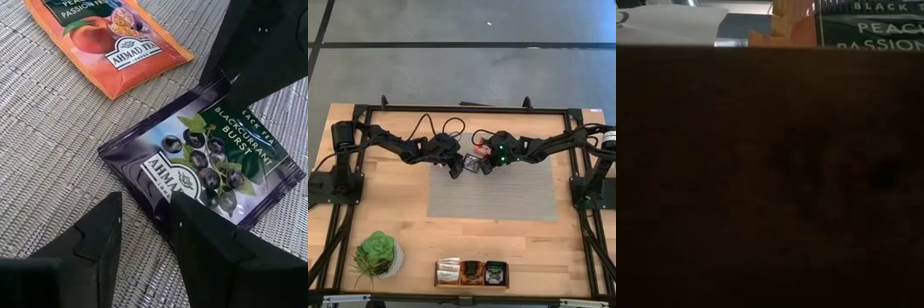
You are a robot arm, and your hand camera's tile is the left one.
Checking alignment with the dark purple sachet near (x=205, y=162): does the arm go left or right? right
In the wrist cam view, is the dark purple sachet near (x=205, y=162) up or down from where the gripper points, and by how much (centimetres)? 0.8 cm up
